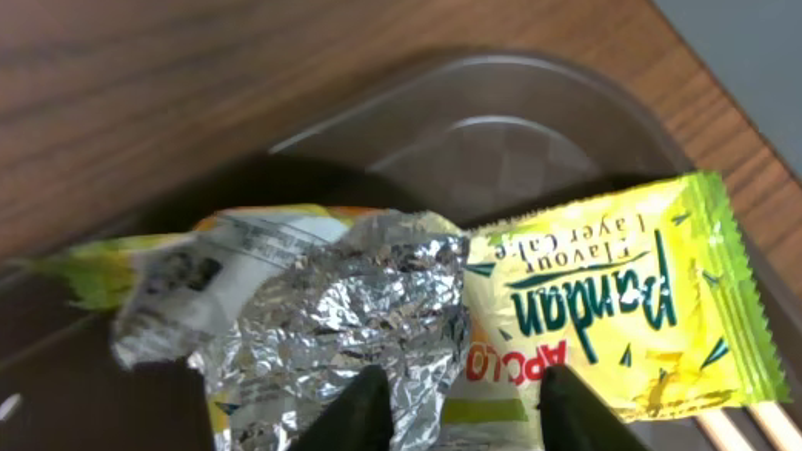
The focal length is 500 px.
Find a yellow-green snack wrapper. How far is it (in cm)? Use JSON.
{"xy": [608, 283], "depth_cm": 12.4}
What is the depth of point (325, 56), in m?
0.146
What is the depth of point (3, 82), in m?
0.131
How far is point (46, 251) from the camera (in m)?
0.118
